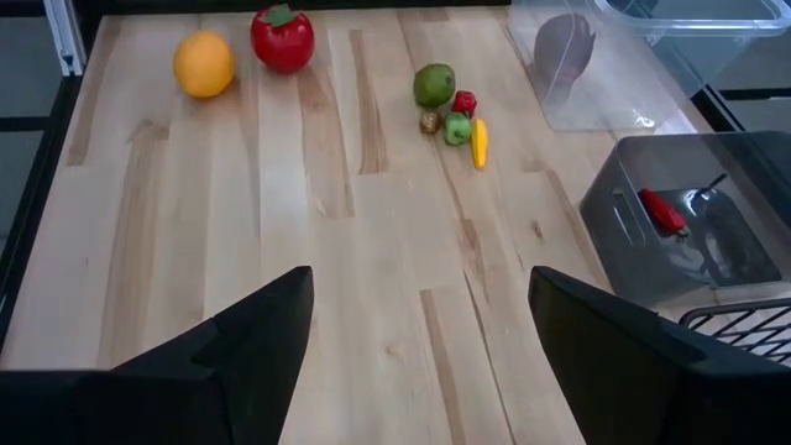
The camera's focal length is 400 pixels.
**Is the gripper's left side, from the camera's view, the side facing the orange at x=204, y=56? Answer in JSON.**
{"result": "yes"}

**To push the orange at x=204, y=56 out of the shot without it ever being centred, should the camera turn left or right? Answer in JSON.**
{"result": "right"}

